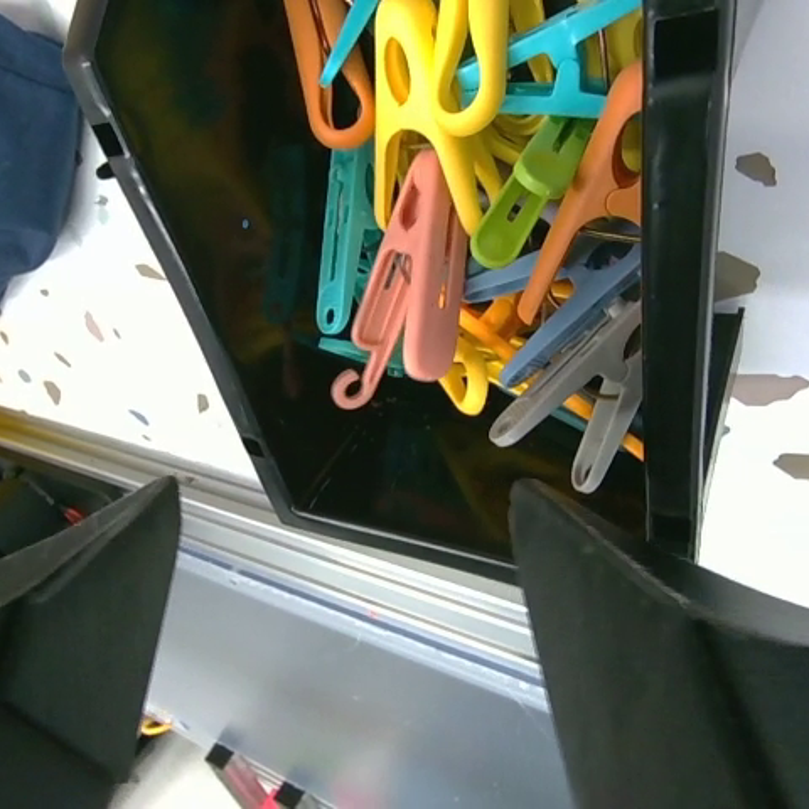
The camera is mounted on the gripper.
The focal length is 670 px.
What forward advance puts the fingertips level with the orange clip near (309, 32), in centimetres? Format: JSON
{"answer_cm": 9.4}
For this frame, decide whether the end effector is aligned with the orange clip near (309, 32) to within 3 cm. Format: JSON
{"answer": false}
